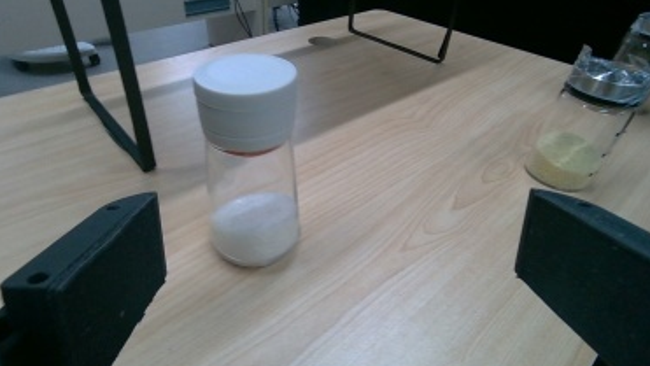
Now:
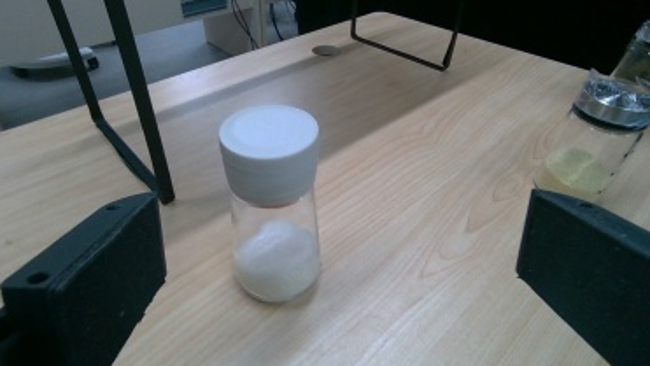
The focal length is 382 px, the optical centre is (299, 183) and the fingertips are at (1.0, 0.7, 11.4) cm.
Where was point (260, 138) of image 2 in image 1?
[236, 78]
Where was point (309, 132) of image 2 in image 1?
[286, 74]
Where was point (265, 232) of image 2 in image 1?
[242, 192]
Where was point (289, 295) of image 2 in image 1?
[265, 258]
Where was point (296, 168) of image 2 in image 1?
[272, 108]
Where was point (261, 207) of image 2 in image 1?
[236, 154]
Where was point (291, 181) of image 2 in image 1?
[267, 122]
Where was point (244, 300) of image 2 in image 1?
[218, 263]
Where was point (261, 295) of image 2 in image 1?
[236, 257]
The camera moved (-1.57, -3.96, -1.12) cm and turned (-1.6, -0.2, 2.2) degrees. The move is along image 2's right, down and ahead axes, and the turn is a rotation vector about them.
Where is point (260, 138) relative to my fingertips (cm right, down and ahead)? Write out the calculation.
Match in image 1: (236, 78)
Lens distortion: small
Corrected for the turn = (236, 78) rotated by (1.6, 0.2, -2.2) degrees = (233, 69)
Shift in y = 69 - 138 = -69 px
Pixels from centre = 69 - 183 = -114 px
Depth = (focal length * move down - pixels from centre * move ahead) / shift = (382 * (-3.96) - (-114) * (-1.12)) / (-69) = (-1512.72 - 127.68) / (-69) = -1640.4 / (-69) = 23.8 cm
Right of the camera = (x - centre x) * depth / focal length = (260 - 299) * 23.8 / 382 = -2.4 cm
Down from the camera = (y - centre y) * depth / focal length = (138 - 183) * 23.8 / 382 = -2.8 cm
Offset = (right, down, depth) - fingertips = (-2.4, -2.8, 23.8) - (1.0, 0.7, 11.4) = (-3.4, -3.5, 12.4) cm
Between the fingers? no
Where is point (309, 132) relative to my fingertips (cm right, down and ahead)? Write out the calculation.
Match in image 1: (286, 74)
Lens distortion: small
Corrected for the turn = (286, 74) rotated by (1.6, 0.2, -2.2) degrees = (283, 63)
Shift in y = 63 - 132 = -69 px
Pixels from centre = 63 - 183 = -120 px
Depth = (focal length * move down - pixels from centre * move ahead) / shift = (382 * (-3.96) - (-120) * (-1.12)) / (-69) = (-1512.72 - 134.4) / (-69) = -1647.12 / (-69) = 23.9 cm
Right of the camera = (x - centre x) * depth / focal length = (309 - 299) * 23.9 / 382 = 0.6 cm
Down from the camera = (y - centre y) * depth / focal length = (132 - 183) * 23.9 / 382 = -3.2 cm
Offset = (right, down, depth) - fingertips = (0.6, -3.2, 23.9) - (1.0, 0.7, 11.4) = (-0.4, -3.9, 12.5) cm
Between the fingers? no
